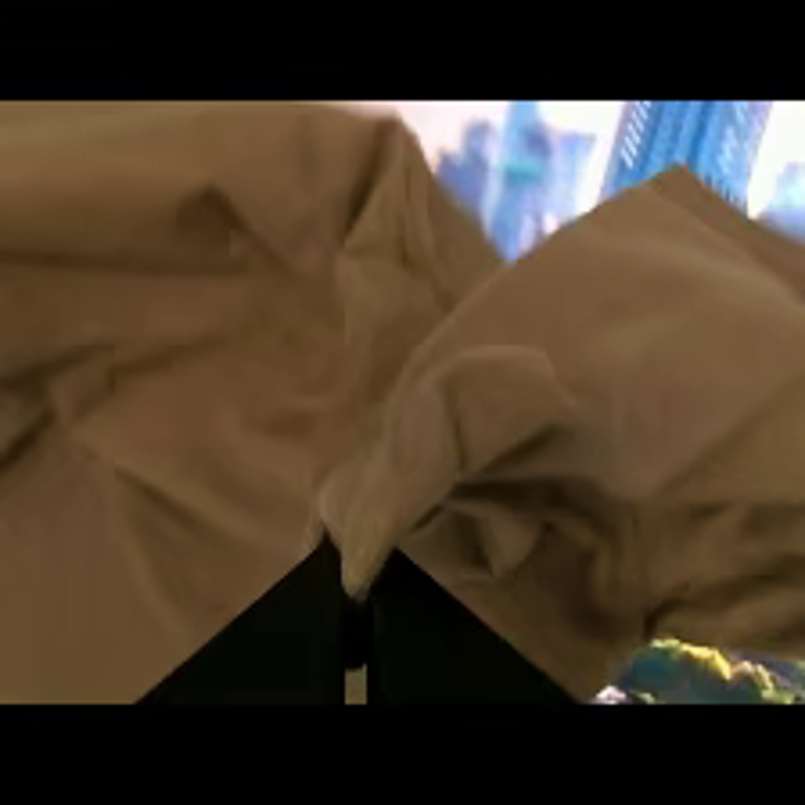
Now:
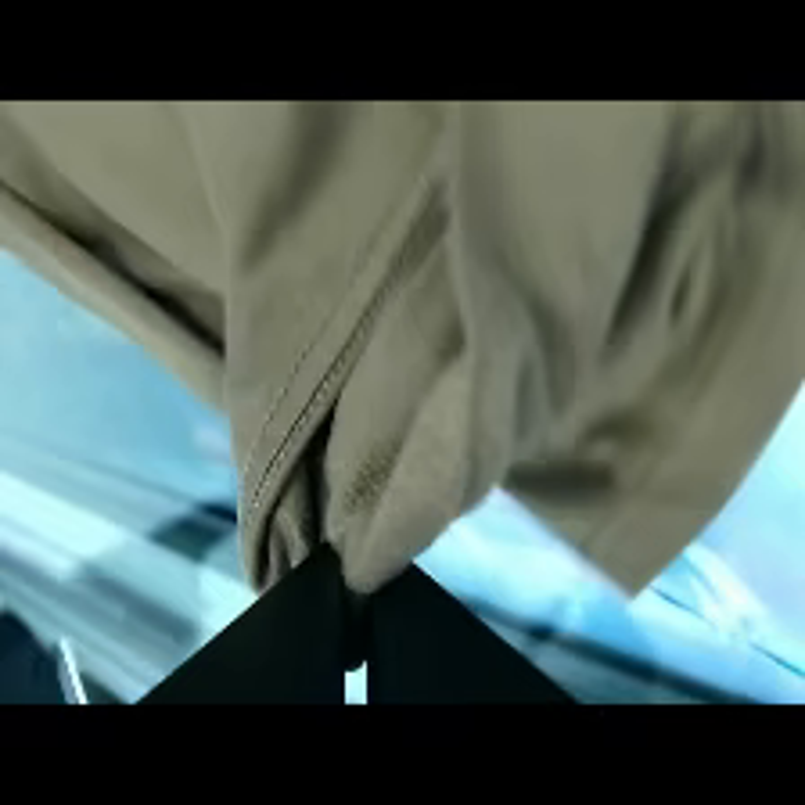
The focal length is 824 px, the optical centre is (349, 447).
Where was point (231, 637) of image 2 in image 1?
on the gripper
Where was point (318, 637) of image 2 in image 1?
on the gripper
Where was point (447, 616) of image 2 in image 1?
on the gripper
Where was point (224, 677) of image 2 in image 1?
on the gripper
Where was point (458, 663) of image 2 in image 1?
on the gripper
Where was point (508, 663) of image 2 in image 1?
on the gripper
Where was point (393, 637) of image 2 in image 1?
on the gripper
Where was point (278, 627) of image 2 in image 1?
on the gripper
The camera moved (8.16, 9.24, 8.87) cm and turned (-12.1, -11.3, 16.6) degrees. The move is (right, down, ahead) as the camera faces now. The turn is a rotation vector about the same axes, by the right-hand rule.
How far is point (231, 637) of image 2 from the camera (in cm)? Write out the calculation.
In image 1: it moves with the camera, so can't triangulate
Depth ≈ 14.0 cm
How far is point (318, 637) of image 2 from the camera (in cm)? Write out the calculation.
In image 1: it moves with the camera, so can't triangulate
Depth ≈ 14.1 cm
